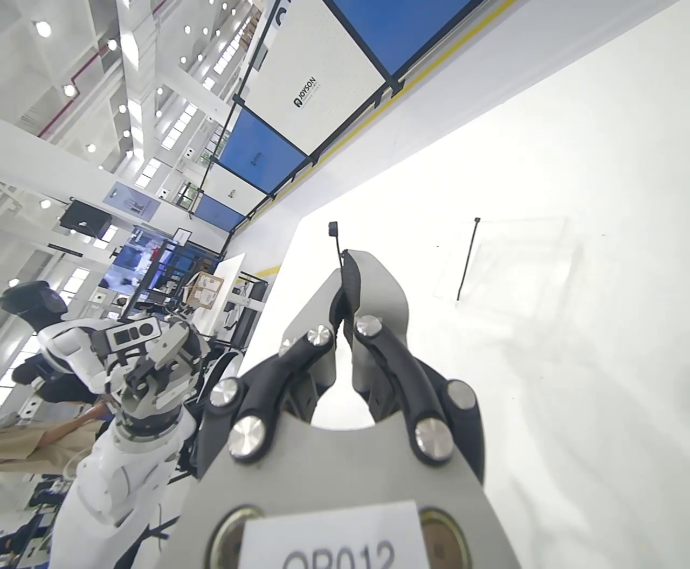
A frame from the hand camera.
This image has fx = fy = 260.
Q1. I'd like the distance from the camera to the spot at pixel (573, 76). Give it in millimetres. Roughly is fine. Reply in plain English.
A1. I'd say 277 mm.

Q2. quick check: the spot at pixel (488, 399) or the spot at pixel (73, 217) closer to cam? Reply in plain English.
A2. The spot at pixel (488, 399) is closest.

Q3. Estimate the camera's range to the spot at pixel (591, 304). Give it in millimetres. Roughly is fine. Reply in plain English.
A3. The camera is 194 mm from the spot at pixel (591, 304).

